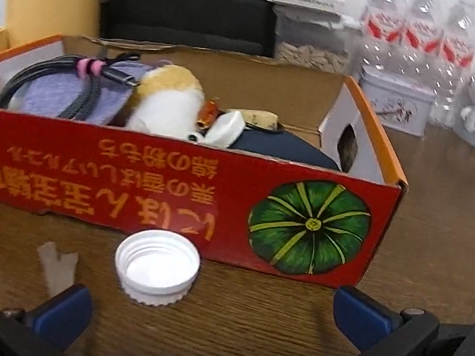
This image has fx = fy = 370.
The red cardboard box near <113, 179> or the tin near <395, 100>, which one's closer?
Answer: The red cardboard box.
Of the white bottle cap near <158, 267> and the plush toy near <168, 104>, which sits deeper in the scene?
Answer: The plush toy.
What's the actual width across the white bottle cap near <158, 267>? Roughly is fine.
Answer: ~4cm.
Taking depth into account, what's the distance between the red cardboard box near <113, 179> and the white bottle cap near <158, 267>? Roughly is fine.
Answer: ~5cm.
